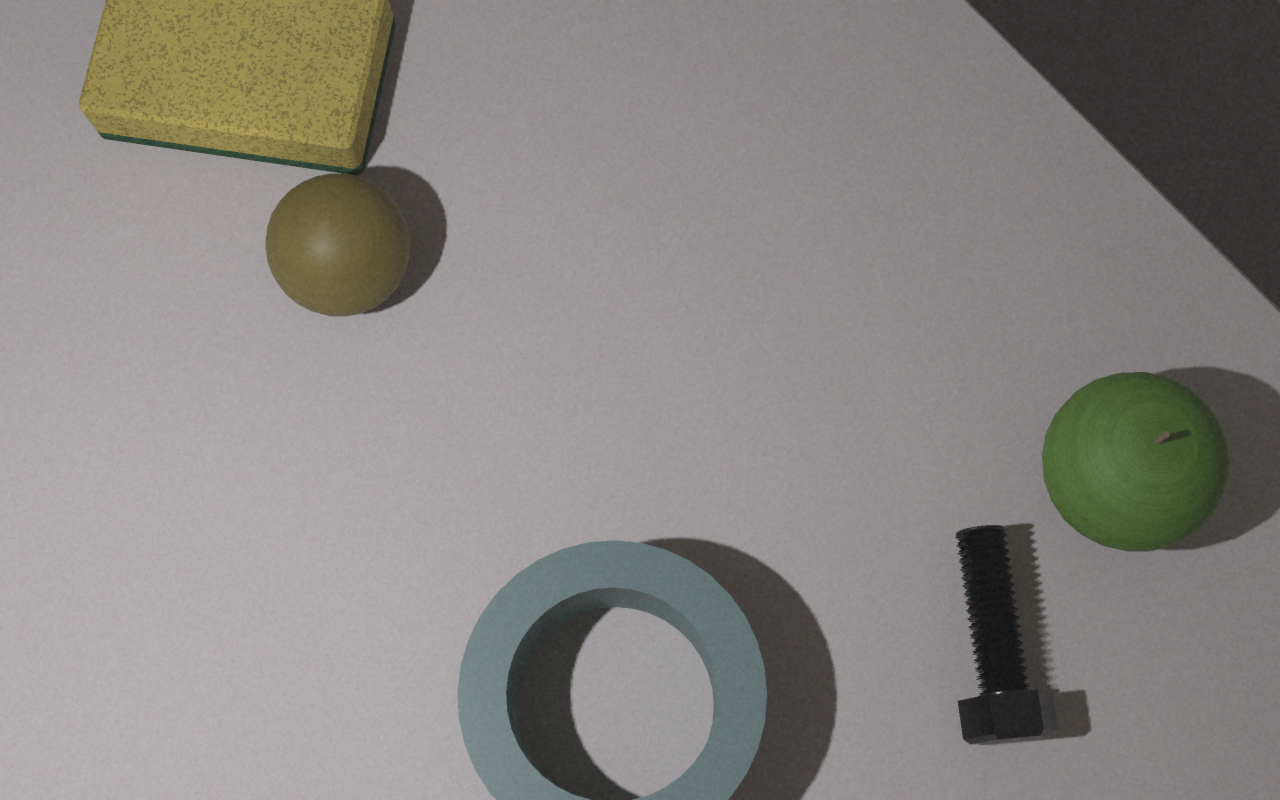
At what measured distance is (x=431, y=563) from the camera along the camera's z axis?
2.190ft

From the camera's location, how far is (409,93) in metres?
0.72

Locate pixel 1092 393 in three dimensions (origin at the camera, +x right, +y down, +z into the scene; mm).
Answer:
(169, -2, 632)

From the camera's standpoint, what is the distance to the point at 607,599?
642 millimetres

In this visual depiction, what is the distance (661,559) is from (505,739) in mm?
85

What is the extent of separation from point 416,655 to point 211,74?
0.823ft

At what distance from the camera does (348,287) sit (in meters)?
0.65

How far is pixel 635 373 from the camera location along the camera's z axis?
0.69 metres

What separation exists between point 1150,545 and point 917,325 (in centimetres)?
13.0

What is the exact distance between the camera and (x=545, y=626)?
640 mm

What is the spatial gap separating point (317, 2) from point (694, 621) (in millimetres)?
302

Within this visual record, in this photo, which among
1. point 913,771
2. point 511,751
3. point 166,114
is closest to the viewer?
point 511,751

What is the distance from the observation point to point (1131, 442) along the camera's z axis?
0.61 metres

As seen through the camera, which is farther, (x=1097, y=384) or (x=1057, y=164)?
(x=1057, y=164)

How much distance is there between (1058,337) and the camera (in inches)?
27.18

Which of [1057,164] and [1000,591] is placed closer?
[1000,591]

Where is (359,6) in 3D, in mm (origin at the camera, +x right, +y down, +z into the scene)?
(-116, -163, 699)
